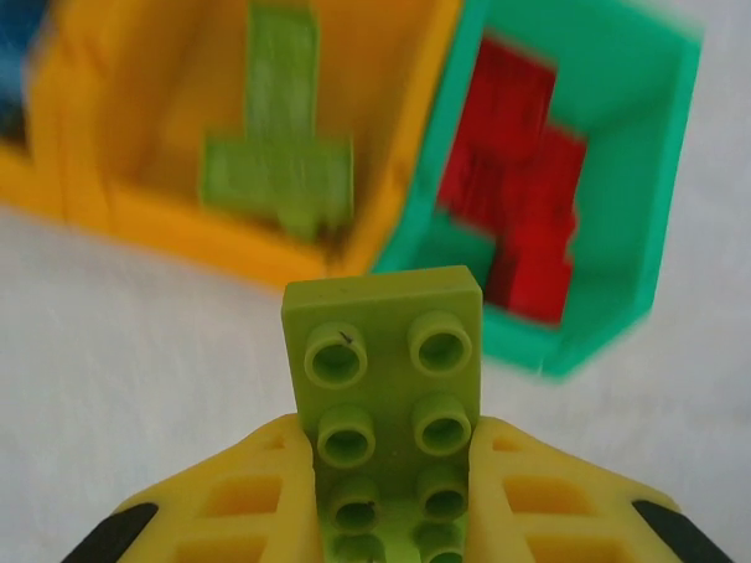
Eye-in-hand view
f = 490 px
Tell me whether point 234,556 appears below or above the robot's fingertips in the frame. below
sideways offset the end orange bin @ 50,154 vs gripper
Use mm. left by 122 millimeters
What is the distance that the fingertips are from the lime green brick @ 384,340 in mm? 27 millimeters
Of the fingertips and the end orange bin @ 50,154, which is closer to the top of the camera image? the end orange bin @ 50,154
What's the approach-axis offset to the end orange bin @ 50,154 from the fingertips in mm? 105 millimeters
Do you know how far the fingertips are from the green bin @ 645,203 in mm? 190 millimeters
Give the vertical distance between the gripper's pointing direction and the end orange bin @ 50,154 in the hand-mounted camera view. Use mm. up by 33 millimeters
